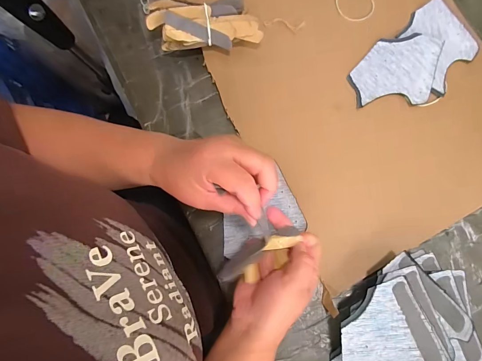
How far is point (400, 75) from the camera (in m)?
0.410
